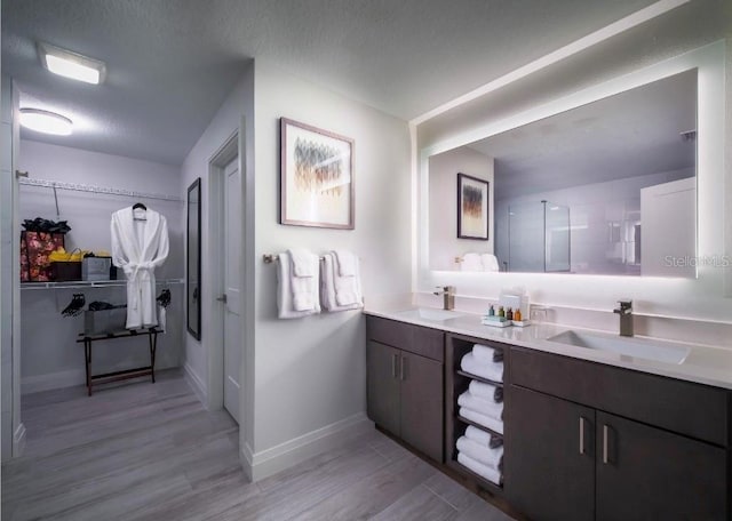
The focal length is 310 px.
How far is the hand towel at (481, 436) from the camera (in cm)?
163.2
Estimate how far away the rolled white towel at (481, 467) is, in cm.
162.5
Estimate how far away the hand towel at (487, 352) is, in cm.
161.5
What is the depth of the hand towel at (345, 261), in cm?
208.0
